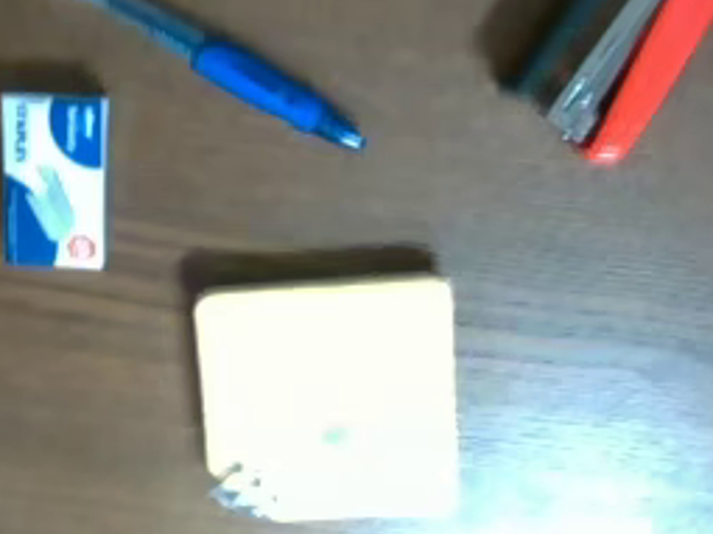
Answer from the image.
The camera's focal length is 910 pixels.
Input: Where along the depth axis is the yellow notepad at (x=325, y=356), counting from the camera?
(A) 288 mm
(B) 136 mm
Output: (A)
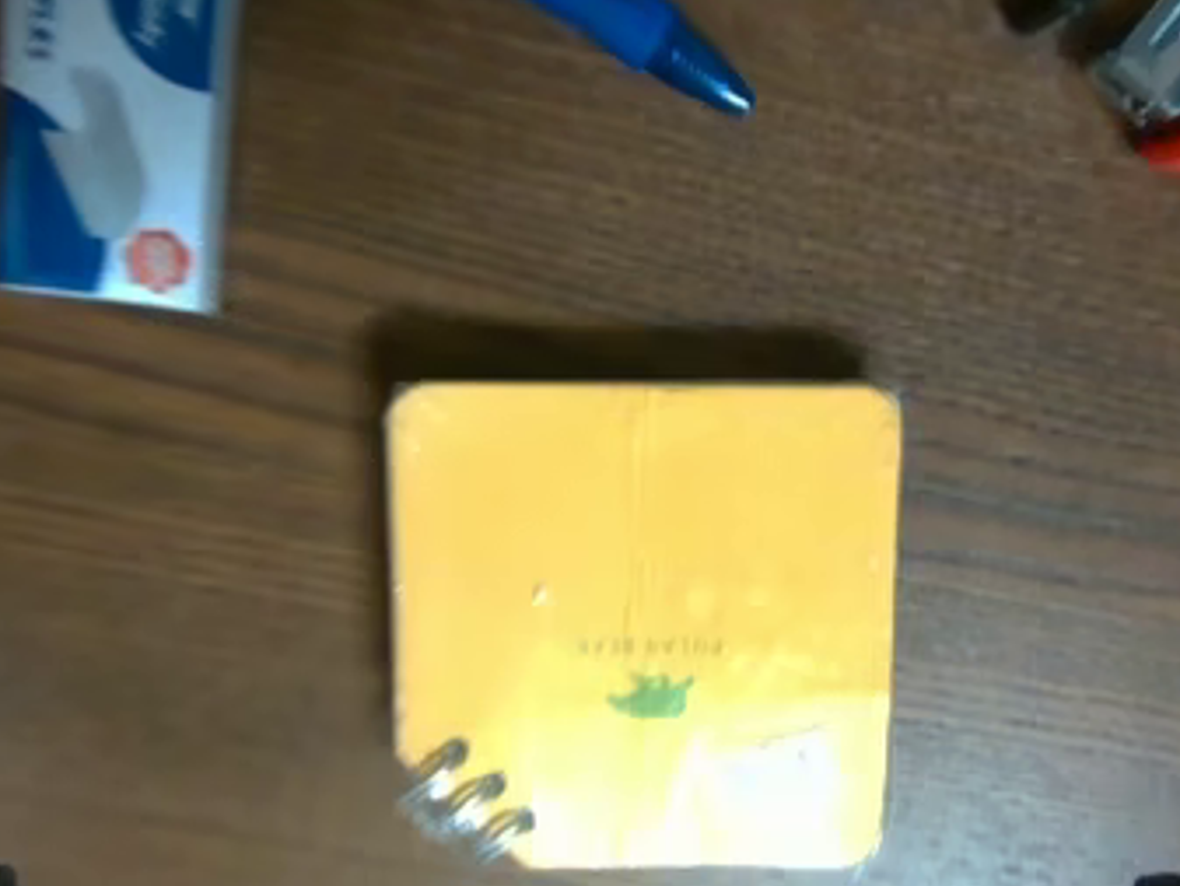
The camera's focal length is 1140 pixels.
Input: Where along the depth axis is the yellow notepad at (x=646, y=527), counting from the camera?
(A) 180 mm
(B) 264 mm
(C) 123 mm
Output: (A)
